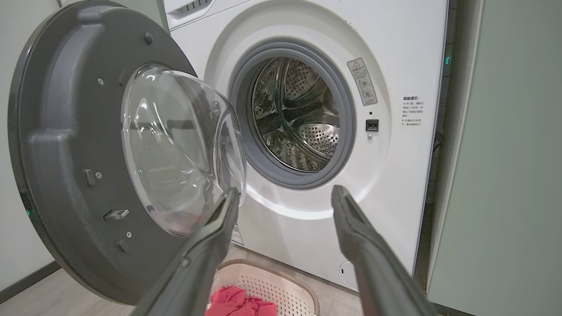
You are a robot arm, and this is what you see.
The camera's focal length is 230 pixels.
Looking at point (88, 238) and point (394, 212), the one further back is point (394, 212).
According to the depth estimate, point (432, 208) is 44 centimeters from the camera.
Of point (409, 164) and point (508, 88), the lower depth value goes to point (508, 88).
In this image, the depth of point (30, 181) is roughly 17 centimeters.
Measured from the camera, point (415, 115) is 35 centimeters away.
